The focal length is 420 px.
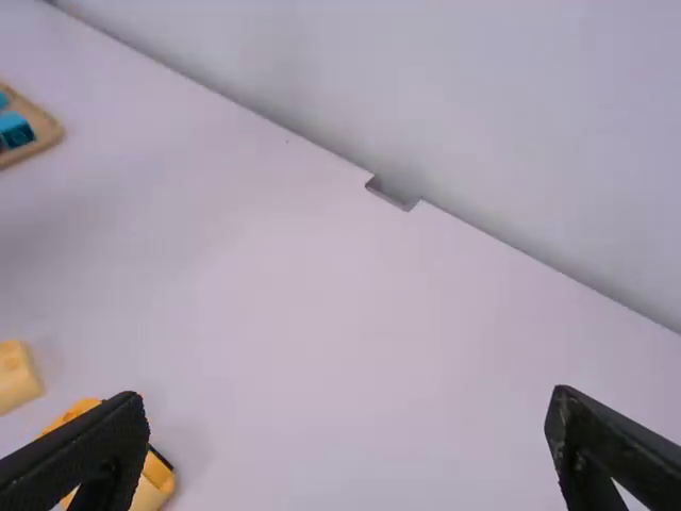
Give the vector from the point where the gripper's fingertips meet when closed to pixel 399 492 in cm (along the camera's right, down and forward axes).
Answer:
(4.1, 13.2, 20.3)

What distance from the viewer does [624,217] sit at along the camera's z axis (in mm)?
403

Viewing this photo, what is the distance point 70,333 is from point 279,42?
0.403m

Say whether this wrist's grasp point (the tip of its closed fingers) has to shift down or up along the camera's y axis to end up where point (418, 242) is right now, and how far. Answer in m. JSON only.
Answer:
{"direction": "up", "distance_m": 0.055}

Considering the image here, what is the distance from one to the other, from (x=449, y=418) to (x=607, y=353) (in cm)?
17.8

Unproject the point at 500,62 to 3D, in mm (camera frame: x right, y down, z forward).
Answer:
(148, -184, 385)

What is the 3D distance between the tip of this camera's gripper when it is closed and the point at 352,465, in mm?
241

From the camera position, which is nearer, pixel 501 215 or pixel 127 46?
pixel 501 215

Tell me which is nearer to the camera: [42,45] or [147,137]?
[147,137]

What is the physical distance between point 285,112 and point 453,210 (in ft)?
0.881

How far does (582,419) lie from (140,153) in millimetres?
535

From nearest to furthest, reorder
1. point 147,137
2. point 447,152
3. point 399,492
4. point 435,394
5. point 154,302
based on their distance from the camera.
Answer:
point 399,492 < point 435,394 < point 154,302 < point 447,152 < point 147,137

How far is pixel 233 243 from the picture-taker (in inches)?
16.80

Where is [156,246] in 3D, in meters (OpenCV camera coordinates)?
(-0.184, -0.014, 0.414)

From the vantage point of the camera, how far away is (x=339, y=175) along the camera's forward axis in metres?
0.516

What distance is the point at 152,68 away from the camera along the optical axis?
0.628 meters

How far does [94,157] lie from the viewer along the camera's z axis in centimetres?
48.7

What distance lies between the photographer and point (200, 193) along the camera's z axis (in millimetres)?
468

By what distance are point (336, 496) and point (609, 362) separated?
0.915ft

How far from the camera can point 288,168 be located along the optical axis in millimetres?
512

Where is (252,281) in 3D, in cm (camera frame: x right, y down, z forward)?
(-8.5, 2.0, 39.9)

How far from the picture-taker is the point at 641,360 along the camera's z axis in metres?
0.391

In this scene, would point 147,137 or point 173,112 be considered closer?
point 147,137

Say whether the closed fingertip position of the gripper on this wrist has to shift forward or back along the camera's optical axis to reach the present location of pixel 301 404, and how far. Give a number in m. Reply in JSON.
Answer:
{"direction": "forward", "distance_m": 0.236}

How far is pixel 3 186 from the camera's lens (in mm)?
443

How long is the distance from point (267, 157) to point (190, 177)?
0.096 meters

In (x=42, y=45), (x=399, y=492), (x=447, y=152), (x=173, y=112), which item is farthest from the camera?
(x=42, y=45)
